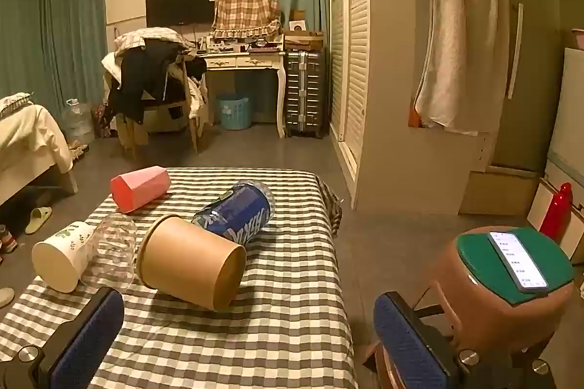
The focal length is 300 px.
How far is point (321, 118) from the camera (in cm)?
228.7
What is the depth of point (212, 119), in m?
2.724
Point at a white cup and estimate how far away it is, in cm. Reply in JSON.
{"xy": [59, 258], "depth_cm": 29.0}
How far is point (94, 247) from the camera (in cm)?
34.6
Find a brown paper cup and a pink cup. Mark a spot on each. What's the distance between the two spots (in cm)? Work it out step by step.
Brown paper cup: at (183, 260), depth ≈ 26.9 cm
Pink cup: at (132, 190), depth ≈ 44.4 cm
Difference in the image plane ≈ 14.2 cm
Depth difference = 44.4 - 26.9 = 17.5 cm
Distance = √(difference in the image plane² + depth difference²) = √(14.2² + 17.5²) = 22.5 cm
